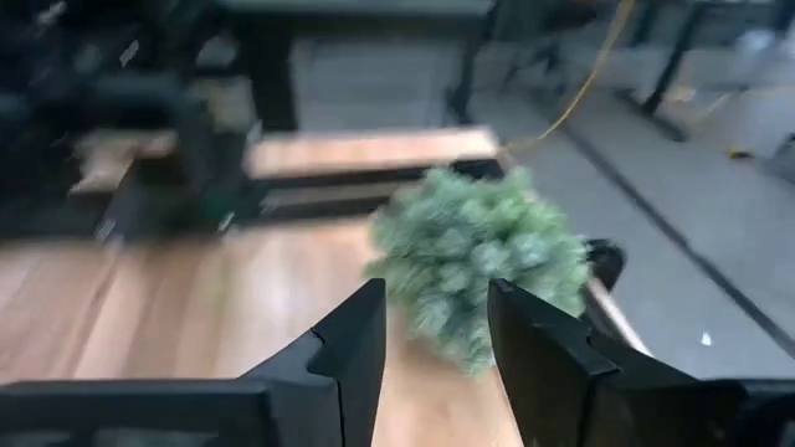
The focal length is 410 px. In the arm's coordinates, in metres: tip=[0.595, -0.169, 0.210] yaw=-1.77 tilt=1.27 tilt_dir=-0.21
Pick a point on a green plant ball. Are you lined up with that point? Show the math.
Green plant ball: at (478, 262)
Where the gripper would land if lowered vertically: below the image
Error right in the image ≈ 0.033 m
Error up in the image ≈ 0.098 m
Image right, in the arm's axes = (cos(yaw), sin(yaw)) = (cos(-1.77), sin(-1.77)) = (-0.198, -0.980)
Image up, in the arm's axes = (-sin(yaw), cos(yaw)) = (0.980, -0.198)
Move = error right × image right + error up × image up = 0.033 × (-0.198, -0.980) + 0.098 × (0.980, -0.198) = (0.090, -0.052) m
Goal = tip + move = (0.595, -0.169) + (0.090, -0.052) = (0.685, -0.221) m
Distance to move = √(0.090² + (-0.052)²) = 0.104 m
Lined up (within 0.02 m)? 0.104 ≥ 0.02, so no
